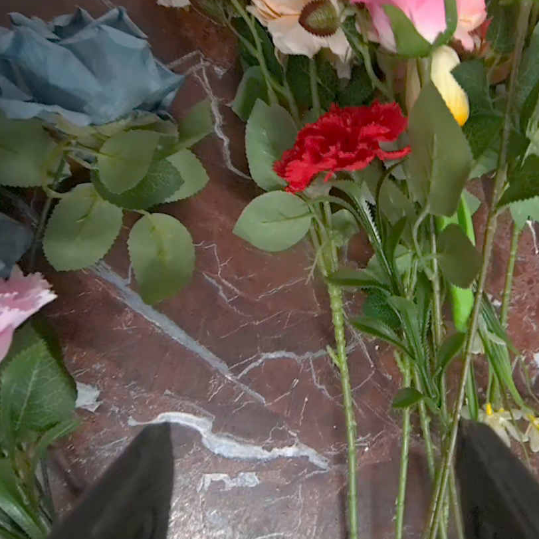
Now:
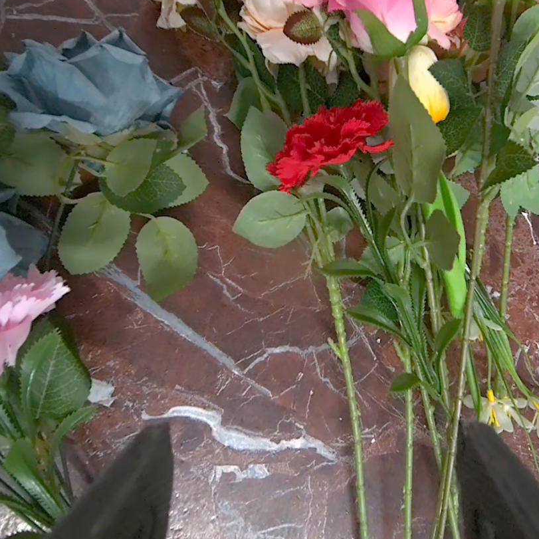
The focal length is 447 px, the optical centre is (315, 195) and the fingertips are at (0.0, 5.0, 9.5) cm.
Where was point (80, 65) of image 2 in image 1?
[75, 48]
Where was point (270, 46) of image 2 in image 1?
[282, 35]
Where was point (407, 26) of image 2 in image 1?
[435, 26]
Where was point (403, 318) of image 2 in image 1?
[407, 329]
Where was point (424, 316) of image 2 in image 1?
[427, 328]
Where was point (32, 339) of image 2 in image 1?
[13, 352]
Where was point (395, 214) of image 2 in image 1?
[406, 223]
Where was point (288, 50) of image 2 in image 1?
[301, 41]
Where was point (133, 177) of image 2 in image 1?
[130, 174]
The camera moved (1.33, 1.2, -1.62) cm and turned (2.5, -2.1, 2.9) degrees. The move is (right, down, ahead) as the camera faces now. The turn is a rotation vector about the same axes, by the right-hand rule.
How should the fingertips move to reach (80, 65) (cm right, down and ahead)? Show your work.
Match in image 1: (75, 48)
Lens distortion: small
With the camera's turn undone = (75, 48) rotated by (-2.5, 2.1, -2.9) degrees = (92, 83)
Disparity in y = 83 − 65 = 18 px
Pixels from centre = 83 − 195 = -112 px
Depth = (focal length × move down − pixels from centre × move ahead) / disparity = (447 × 1.2 − (-112) × (-1.62)) / 18 = (536.4 − 181.44) / 18 = 354.96 / 18 = 19.7 cm
Right of the camera ≈ -10.4 cm
Down from the camera ≈ -5.4 cm
Offset = (right, down, depth) − fingertips = (-10.4, -5.4, 19.7) − (0.0, 5.0, 9.5) = (-10.4, -10.4, 10.2) cm
Would closing now pinch that exact spot? no
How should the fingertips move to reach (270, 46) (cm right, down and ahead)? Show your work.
Match in image 1: (282, 35)
Lens distortion: small
With the camera's turn undone = (282, 35) rotated by (-2.5, 2.1, -2.9) degrees = (291, 58)
Disparity in x = 291 − 270 = 21 px
Pixels from centre = 291 − 315 = -24 px
Depth = (focal length × move right − pixels from centre × move ahead) / disparity = (447 × 1.33 − (-24) × (-1.62)) / 21 = (594.51 − 38.88) / 21 = 555.63 / 21 = 26.5 cm
Right of the camera ≈ -2.7 cm
Down from the camera ≈ -8.3 cm
Offset = (right, down, depth) − fingertips = (-2.7, -8.3, 26.5) − (0.0, 5.0, 9.5) = (-2.7, -13.3, 17.0) cm
Would closing now pinch that exact spot? no
